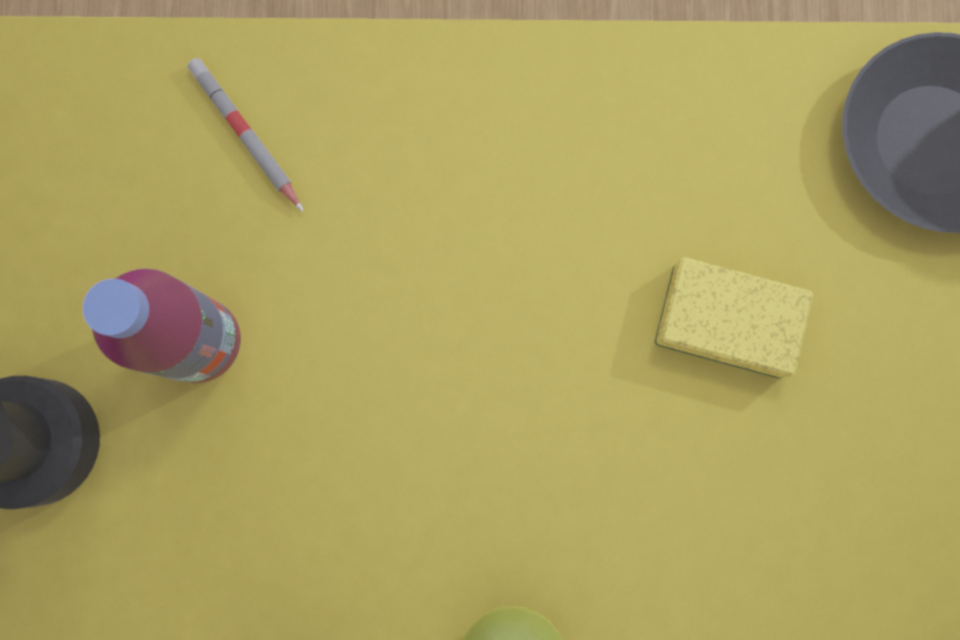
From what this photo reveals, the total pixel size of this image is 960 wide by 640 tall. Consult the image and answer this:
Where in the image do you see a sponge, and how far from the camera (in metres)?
(734, 318), 0.578 metres

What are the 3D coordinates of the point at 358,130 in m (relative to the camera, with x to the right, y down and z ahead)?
(-0.087, -0.135, 0.626)

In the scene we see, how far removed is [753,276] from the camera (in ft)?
1.915

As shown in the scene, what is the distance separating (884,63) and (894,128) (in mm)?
46

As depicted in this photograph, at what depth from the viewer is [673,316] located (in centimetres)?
57.9

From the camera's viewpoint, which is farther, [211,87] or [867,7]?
[867,7]

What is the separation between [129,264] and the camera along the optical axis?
61.2 cm

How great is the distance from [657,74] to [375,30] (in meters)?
0.206

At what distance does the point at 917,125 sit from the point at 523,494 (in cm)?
38.0

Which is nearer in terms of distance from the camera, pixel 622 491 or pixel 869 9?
pixel 622 491

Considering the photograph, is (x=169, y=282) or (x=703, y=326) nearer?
(x=169, y=282)

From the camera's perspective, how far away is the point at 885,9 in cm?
132.9

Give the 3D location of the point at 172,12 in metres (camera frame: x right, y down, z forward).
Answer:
(-0.465, -0.465, 1.331)

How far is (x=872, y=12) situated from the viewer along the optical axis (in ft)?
4.359

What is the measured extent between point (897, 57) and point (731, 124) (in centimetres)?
12.2

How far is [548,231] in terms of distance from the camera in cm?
61.5

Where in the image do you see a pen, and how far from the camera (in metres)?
(243, 130), 0.615 metres

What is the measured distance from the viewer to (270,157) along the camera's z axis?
614 millimetres

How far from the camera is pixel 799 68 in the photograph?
63.2 centimetres
